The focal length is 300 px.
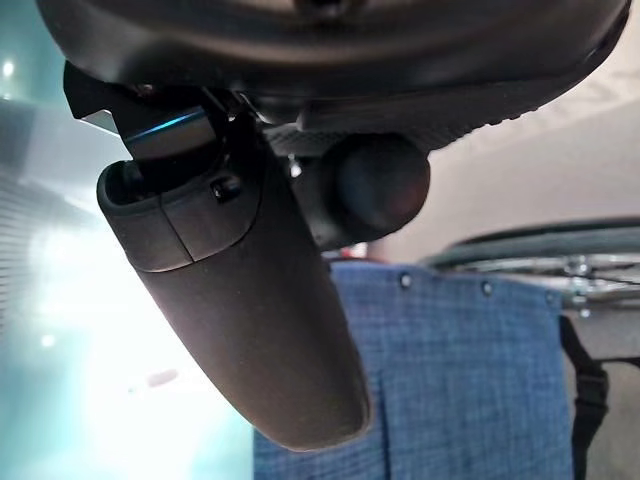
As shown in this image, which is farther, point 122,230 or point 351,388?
point 351,388

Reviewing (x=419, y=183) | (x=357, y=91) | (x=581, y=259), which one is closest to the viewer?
(x=357, y=91)

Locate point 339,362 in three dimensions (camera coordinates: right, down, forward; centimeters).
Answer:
(0.5, 3.1, 8.4)

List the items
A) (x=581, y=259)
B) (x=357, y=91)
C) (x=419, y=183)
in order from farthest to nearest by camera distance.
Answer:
(x=581, y=259) > (x=419, y=183) > (x=357, y=91)

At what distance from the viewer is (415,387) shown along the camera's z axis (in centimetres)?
28.8

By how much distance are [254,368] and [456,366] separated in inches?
11.76

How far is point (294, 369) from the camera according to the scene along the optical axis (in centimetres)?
8.0

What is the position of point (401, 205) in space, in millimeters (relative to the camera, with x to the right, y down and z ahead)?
(19, -11, 73)

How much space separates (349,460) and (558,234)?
32.8 cm

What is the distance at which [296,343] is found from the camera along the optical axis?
0.077m

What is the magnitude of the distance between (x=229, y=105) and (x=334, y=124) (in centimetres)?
2.1

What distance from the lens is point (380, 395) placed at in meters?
0.270

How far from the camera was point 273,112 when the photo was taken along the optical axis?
0.061 metres

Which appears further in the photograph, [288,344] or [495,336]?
[495,336]

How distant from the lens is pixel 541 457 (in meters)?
0.332

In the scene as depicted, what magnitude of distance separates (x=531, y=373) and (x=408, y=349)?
0.584 ft

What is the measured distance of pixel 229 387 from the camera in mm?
80

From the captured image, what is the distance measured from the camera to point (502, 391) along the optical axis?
0.332 meters

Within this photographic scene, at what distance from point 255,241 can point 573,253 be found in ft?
1.259

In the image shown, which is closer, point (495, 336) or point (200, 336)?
point (200, 336)

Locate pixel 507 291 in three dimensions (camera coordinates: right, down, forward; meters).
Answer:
(0.230, 0.051, 0.376)

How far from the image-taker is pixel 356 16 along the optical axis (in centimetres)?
4.3
